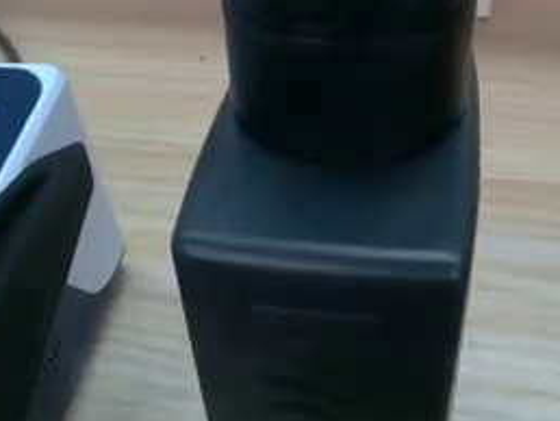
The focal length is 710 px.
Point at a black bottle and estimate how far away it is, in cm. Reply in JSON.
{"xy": [324, 239], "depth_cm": 7.7}
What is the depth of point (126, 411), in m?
0.179
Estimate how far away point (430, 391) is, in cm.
8.6
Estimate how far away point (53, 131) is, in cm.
16.9
